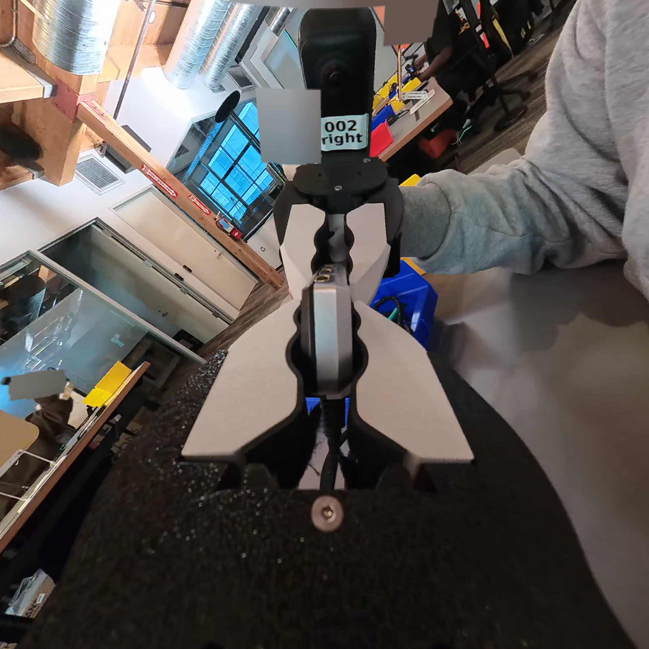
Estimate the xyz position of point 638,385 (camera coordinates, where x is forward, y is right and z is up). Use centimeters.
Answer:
(20.7, 23.8, -4.6)

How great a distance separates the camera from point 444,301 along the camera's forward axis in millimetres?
413

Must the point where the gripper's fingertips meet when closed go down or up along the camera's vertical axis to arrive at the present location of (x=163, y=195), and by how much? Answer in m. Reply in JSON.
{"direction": "up", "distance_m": 2.288}

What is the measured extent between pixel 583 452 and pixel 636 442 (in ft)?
0.099

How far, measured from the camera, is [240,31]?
4060 millimetres

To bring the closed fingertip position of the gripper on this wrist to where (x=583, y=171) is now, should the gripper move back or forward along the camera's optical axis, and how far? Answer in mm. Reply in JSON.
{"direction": "forward", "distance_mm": 84}

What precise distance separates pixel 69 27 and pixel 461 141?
3326 millimetres

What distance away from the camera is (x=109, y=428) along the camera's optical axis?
144.4 centimetres

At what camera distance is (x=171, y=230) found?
4691 millimetres

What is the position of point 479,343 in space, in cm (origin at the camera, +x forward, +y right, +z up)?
(32.5, 18.5, -2.2)

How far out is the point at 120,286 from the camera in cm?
464.5

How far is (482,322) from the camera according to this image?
34.0 cm

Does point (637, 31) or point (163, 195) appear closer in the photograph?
point (637, 31)

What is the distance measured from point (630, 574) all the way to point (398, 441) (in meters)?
0.219

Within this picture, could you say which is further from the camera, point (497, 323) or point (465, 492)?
point (497, 323)

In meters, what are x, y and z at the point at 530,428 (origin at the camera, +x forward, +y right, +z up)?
(0.237, 0.179, -0.090)

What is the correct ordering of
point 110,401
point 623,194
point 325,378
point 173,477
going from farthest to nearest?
point 110,401
point 623,194
point 325,378
point 173,477

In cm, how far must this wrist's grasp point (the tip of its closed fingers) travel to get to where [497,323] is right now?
27.5

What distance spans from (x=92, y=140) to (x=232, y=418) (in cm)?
603.1

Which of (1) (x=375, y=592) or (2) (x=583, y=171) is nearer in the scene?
(1) (x=375, y=592)

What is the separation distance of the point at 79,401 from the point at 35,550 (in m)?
1.269

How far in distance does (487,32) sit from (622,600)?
347.7cm

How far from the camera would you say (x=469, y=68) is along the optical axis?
2314 mm

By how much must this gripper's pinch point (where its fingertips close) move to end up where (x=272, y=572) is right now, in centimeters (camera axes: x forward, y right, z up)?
(-10.1, -0.9, -4.8)

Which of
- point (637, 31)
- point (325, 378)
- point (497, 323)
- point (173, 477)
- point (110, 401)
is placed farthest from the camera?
point (110, 401)

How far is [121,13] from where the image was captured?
3220 mm

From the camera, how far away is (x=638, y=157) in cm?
18.4
